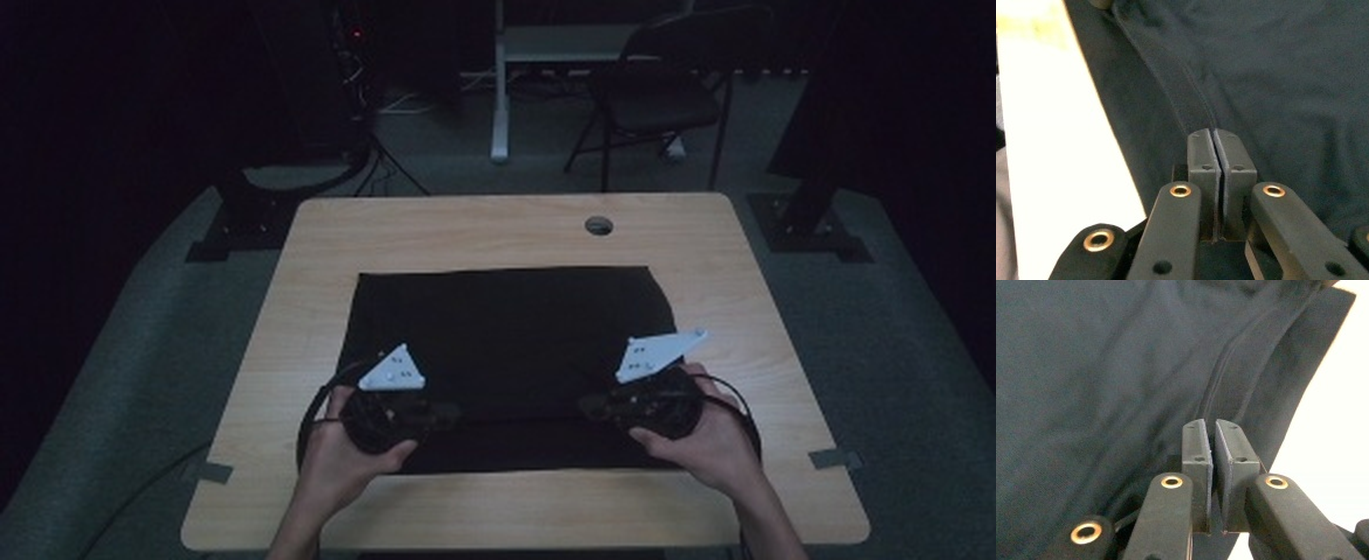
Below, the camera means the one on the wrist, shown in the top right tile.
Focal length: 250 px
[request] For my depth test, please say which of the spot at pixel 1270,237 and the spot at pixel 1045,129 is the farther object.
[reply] The spot at pixel 1045,129
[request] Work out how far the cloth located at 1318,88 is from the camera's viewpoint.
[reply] 21.0cm
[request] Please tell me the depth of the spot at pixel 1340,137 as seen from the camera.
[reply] 18.6cm
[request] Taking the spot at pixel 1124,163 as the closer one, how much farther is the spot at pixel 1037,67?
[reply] 6.0cm
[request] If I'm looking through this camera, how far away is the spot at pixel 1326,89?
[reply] 20.9cm
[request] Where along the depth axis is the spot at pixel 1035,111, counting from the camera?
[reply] 22.7cm
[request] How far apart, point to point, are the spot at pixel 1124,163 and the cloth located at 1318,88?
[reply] 17.0cm
